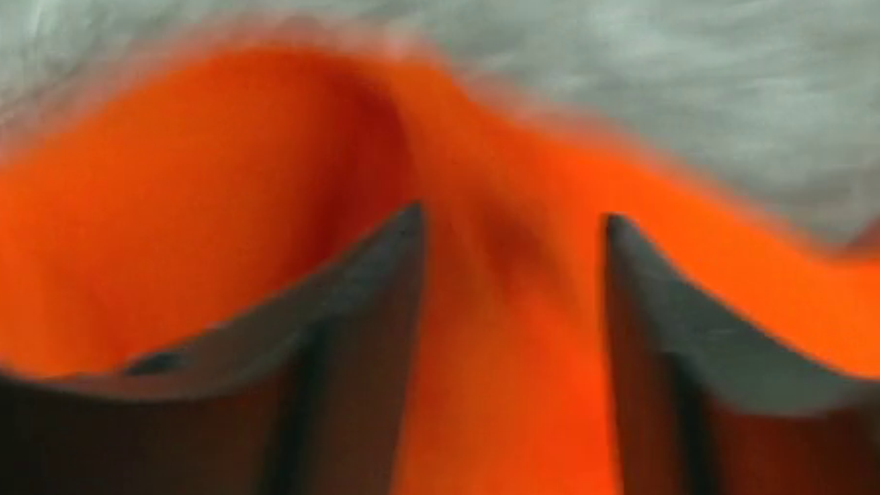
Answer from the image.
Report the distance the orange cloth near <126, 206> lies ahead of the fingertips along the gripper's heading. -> The forward distance from the fingertips along the gripper's pointing direction to the orange cloth near <126, 206> is 3.1 cm.
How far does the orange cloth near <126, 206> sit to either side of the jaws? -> The off-center distance of the orange cloth near <126, 206> from the gripper centerline is 10.5 cm left.
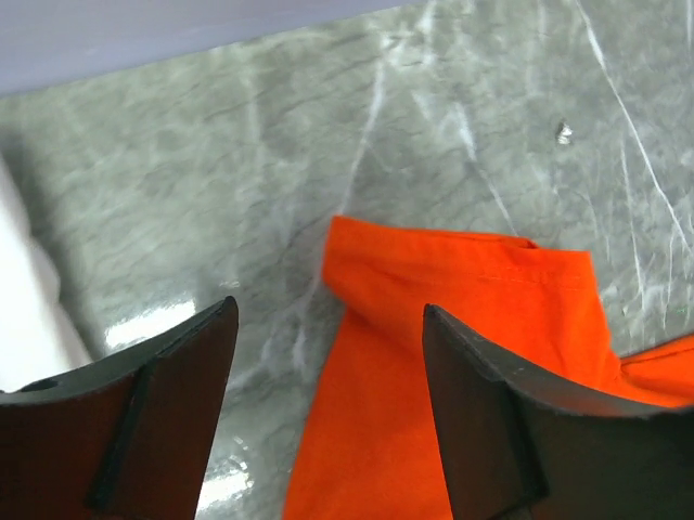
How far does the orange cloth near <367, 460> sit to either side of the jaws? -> The off-center distance of the orange cloth from the gripper centerline is 1.7 cm right.
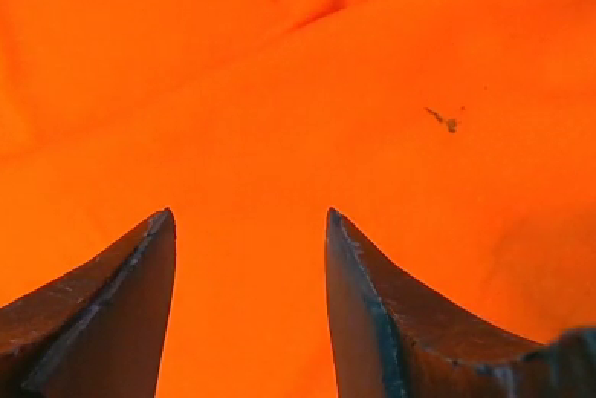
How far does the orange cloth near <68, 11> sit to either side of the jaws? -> The off-center distance of the orange cloth from the gripper centerline is 9.6 cm left.
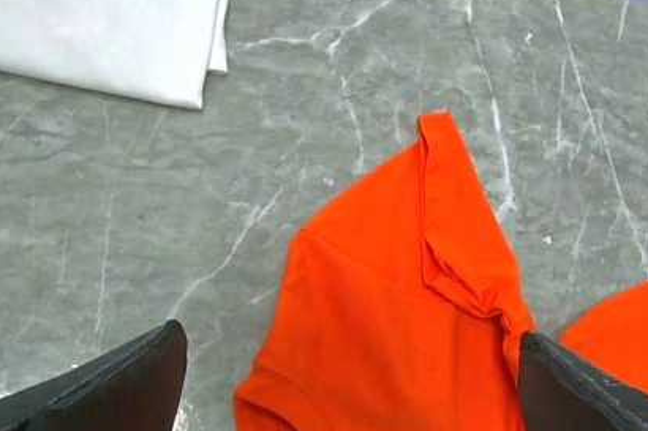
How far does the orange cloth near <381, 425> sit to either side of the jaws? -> The off-center distance of the orange cloth near <381, 425> from the gripper centerline is 0.9 cm right.
